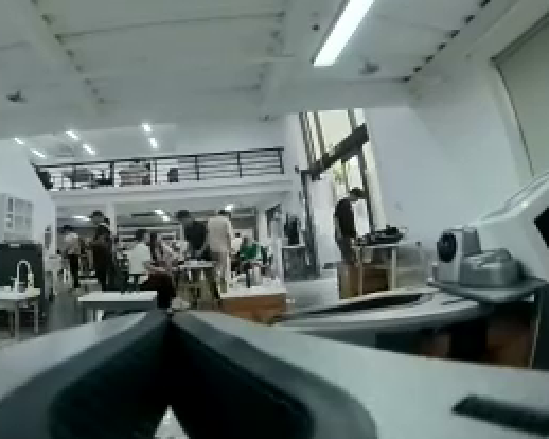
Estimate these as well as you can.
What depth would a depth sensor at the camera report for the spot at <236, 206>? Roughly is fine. 5.2 metres
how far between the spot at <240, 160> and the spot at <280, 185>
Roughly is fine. 0.8 metres
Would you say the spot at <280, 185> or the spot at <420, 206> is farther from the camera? The spot at <280, 185>
